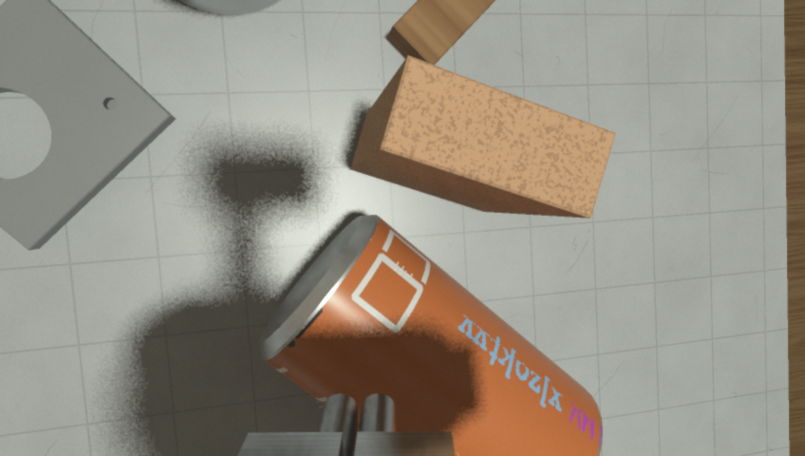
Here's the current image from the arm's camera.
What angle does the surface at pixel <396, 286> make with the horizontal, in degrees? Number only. 31
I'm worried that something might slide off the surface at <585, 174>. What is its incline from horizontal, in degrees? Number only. 0
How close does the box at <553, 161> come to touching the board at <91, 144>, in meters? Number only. 0.07
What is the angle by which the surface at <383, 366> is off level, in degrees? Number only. 9
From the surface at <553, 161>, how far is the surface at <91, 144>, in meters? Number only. 0.17
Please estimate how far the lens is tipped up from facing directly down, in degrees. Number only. 12
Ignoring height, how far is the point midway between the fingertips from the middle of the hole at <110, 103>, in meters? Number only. 0.12
